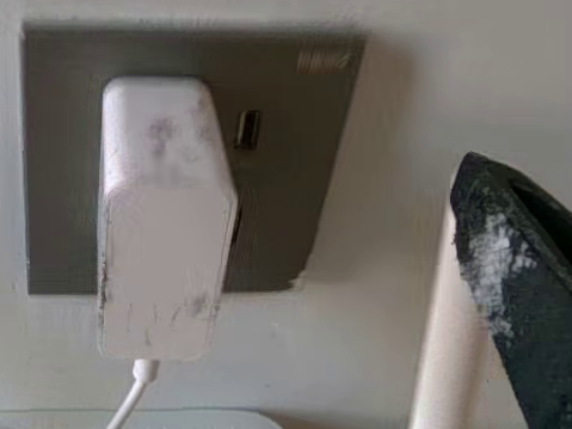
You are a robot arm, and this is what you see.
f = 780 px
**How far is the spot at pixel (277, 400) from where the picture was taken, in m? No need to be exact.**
Approx. 0.30 meters

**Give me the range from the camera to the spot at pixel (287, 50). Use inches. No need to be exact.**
Approx. 8 inches

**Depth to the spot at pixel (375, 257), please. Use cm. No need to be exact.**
Approx. 26 centimeters

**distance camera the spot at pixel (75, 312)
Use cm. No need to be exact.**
Approx. 25 centimeters

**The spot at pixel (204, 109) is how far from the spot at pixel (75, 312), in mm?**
Approx. 97 millimeters

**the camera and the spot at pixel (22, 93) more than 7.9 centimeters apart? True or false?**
True

